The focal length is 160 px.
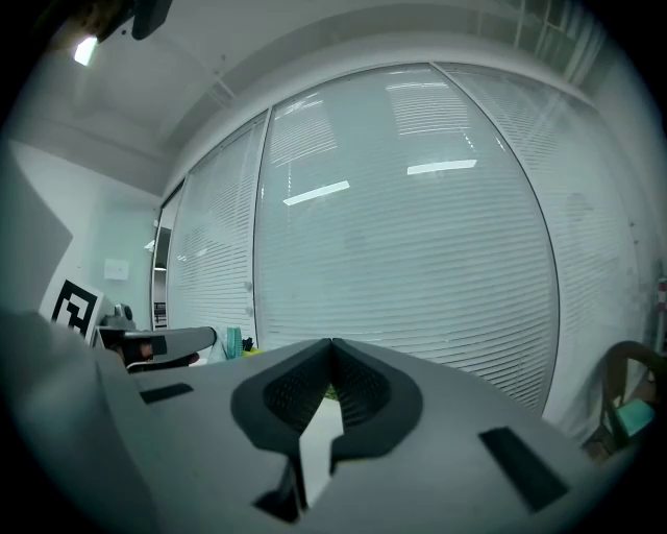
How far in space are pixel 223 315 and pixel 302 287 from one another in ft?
1.482

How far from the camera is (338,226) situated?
1.675 ft

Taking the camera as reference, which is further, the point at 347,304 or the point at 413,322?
the point at 347,304

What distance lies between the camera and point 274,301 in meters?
0.557

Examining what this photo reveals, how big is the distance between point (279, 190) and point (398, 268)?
571 millimetres

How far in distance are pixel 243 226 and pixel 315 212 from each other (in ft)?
1.206

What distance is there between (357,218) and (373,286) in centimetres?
21.9

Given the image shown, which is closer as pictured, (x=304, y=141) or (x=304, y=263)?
(x=304, y=263)

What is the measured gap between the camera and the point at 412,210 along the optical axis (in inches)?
17.04

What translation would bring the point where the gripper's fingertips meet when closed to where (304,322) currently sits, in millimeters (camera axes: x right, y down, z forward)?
(-92, 147, 400)

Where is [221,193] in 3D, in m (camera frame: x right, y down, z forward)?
(-0.688, -0.428, 0.794)

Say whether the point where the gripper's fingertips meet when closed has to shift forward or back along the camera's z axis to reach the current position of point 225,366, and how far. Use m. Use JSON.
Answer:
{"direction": "back", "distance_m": 0.047}

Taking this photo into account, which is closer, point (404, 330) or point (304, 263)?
point (404, 330)

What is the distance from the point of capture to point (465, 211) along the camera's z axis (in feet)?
1.225

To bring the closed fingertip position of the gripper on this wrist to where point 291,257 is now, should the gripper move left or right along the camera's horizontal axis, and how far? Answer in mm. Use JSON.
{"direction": "left", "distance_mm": 149}

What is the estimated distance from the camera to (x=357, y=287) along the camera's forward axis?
46.3 centimetres

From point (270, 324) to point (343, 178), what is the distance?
604 mm

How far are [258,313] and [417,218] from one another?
2.116ft

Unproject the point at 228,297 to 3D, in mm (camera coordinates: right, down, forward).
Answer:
(-478, 155, 628)

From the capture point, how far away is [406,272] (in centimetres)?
41.9

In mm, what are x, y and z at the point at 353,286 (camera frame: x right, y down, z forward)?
(59, 69, 468)

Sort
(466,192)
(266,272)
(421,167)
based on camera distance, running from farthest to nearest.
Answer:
(266,272)
(421,167)
(466,192)

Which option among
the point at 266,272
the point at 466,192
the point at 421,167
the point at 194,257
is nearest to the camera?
the point at 466,192

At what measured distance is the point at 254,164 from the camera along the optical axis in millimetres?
720

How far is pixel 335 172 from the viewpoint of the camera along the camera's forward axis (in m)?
0.544

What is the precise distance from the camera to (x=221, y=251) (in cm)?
69.4

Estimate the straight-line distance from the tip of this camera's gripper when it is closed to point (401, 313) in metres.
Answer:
0.371
